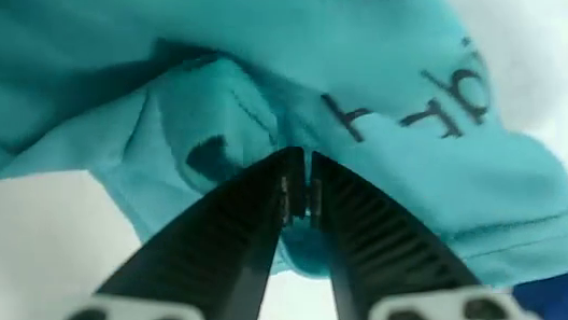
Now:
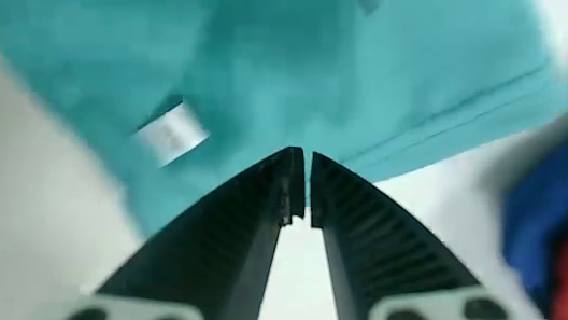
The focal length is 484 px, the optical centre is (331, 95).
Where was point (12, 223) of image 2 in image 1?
[42, 261]
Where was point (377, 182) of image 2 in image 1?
hidden
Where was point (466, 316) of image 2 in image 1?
on the gripper
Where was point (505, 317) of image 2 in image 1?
on the gripper
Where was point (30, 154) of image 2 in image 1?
[51, 210]
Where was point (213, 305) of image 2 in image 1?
on the gripper
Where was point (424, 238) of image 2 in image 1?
on the gripper
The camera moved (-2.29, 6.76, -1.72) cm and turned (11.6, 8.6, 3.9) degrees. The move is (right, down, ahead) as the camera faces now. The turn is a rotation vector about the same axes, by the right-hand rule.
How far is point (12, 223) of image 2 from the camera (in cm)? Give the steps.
Same point in image 1: (42, 261)
Lens distortion: small
Corrected for the turn = (42, 261) rotated by (-11.6, -8.6, -3.9) degrees = (-89, 437)
Disparity in y = 437 - 223 = 214 px
Pixels from centre = 437 - 95 = 342 px
Depth = (focal length · move down - pixels from centre · move ahead) / disparity = (484 · 6.76 - 342 · (-1.72)) / 214 = (3271.84 - (-588.24)) / 214 = 3860.08 / 214 = 18.0 cm
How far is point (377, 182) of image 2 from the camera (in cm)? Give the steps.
Same point in image 1: hidden, so can't triangulate
Depth by eye ≈ 19.2 cm
